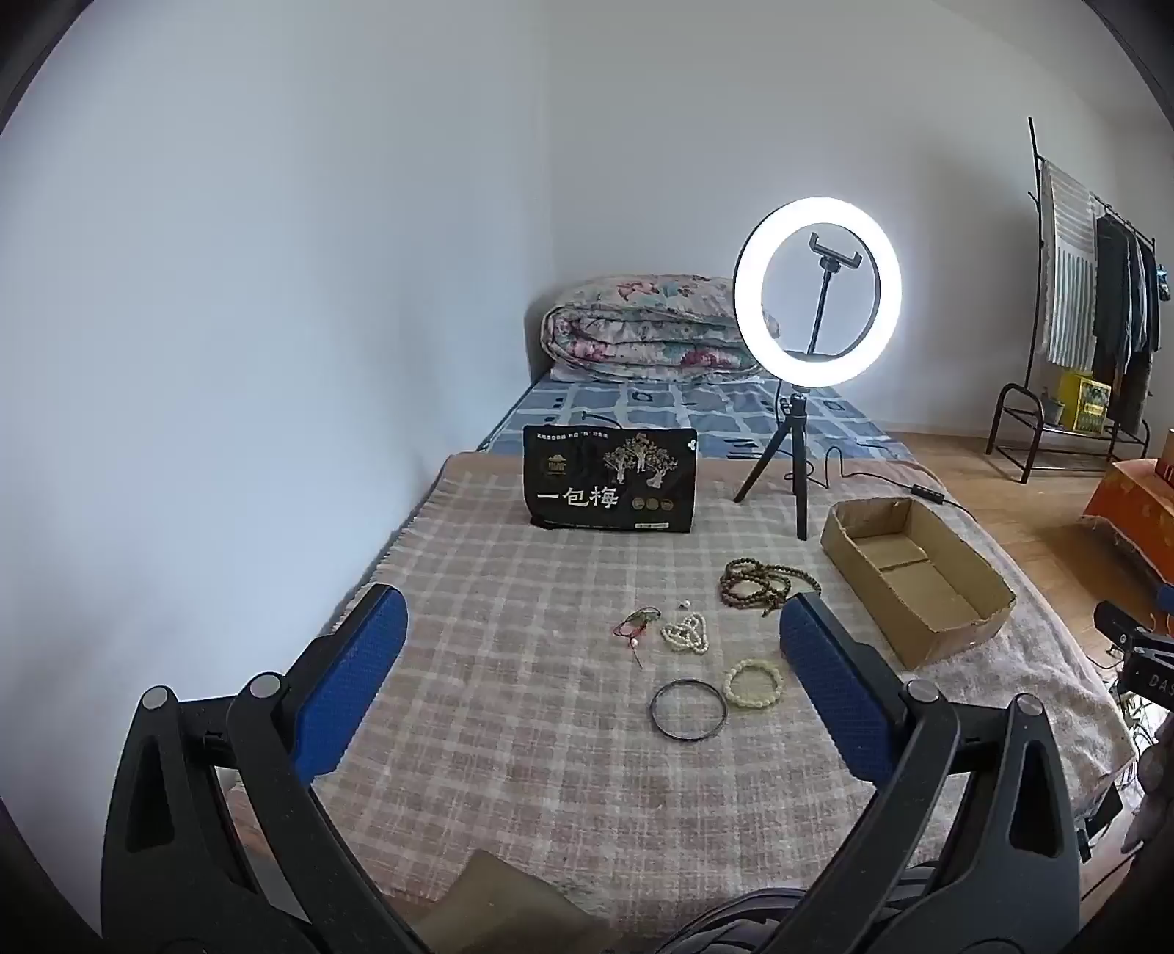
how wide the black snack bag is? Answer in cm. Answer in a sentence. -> The width across the black snack bag works out to 14.2 centimetres.
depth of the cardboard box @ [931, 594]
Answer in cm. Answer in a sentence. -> The depth of the cardboard box @ [931, 594] is 43.8 centimetres.
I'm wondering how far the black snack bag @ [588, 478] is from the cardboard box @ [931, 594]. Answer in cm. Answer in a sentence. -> The cardboard box @ [931, 594] and the black snack bag @ [588, 478] sit about 49.9 centimetres from each other.
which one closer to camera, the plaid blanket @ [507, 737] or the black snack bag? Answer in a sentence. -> Checking the plaid blanket @ [507, 737] against the black snack bag, the one with less depth is the plaid blanket.
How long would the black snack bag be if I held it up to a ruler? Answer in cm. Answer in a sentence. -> From one end to the other, the black snack bag is roughly 23.5 centimetres.
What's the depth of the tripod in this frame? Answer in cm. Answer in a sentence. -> The tripod has a depth from the camera of 60.5 centimetres.
